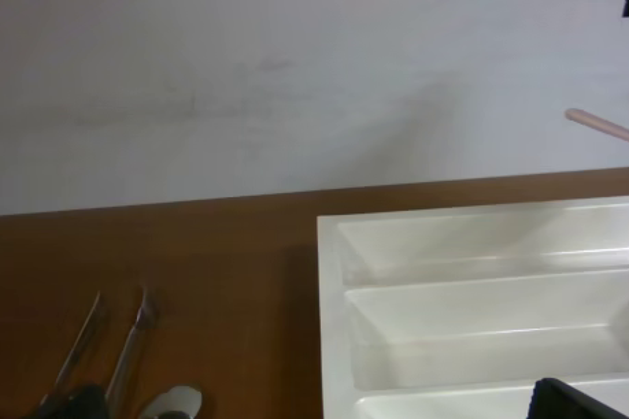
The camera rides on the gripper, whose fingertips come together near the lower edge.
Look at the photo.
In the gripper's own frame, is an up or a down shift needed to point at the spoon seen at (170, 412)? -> down
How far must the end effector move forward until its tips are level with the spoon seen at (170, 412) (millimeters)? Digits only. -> 152
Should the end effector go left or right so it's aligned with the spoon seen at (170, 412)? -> left
